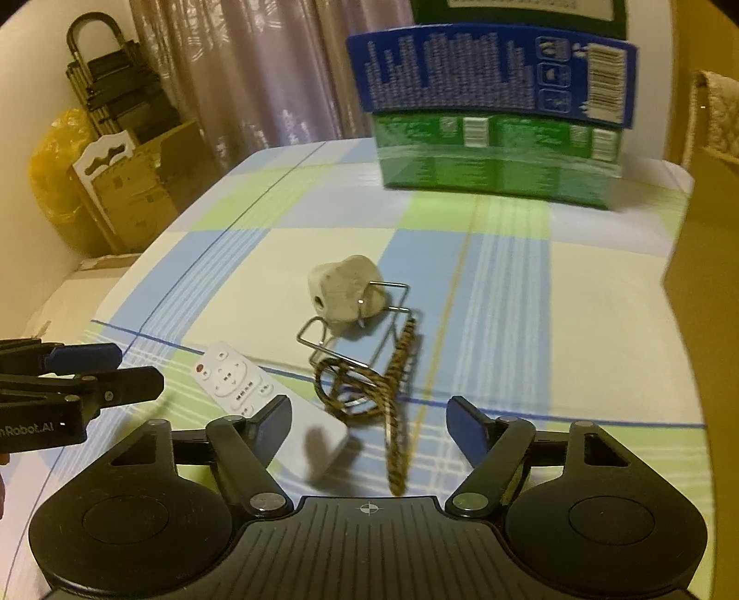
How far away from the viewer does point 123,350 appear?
0.937 ft

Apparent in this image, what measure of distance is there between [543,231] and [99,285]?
4.370 feet

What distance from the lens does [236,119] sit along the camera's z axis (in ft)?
4.435

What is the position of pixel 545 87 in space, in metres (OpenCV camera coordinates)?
(0.160, -0.209, 0.230)

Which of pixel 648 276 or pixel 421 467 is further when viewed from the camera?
pixel 648 276

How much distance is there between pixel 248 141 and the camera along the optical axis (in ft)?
4.732

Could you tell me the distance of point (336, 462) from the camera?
7.19 inches

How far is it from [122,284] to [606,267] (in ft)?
1.779

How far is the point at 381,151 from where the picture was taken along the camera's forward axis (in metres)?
0.345

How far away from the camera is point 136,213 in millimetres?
948

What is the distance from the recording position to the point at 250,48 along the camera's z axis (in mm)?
1063

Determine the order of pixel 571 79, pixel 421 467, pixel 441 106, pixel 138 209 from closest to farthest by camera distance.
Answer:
1. pixel 421 467
2. pixel 571 79
3. pixel 441 106
4. pixel 138 209

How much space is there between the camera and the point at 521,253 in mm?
269

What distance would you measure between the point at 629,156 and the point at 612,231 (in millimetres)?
252

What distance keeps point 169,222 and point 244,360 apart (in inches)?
38.67

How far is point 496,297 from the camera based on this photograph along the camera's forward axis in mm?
242

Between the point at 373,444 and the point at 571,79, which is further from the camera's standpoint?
the point at 571,79

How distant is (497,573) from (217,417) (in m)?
0.218

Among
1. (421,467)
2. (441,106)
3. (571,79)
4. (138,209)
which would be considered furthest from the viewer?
(138,209)

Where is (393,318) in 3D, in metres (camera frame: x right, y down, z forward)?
(0.018, -0.001, 0.248)

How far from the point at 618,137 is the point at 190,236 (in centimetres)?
51.2

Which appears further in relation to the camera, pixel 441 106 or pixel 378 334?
pixel 441 106

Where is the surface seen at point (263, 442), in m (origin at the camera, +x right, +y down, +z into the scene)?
(-0.034, 0.040, 0.104)
